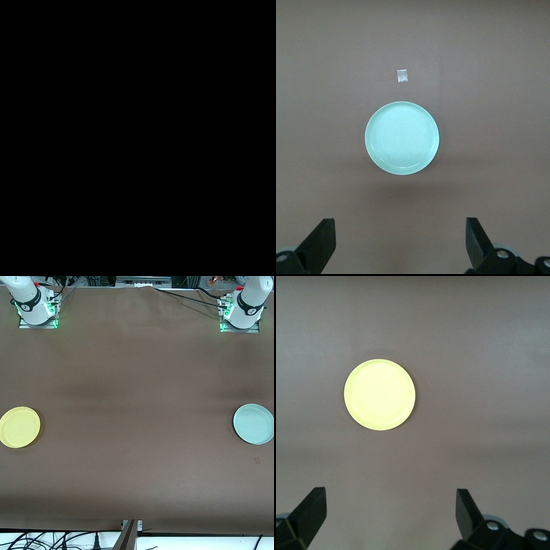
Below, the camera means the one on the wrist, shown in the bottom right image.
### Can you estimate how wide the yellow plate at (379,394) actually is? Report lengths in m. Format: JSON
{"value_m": 0.187}

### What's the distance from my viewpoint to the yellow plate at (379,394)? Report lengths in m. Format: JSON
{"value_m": 0.587}

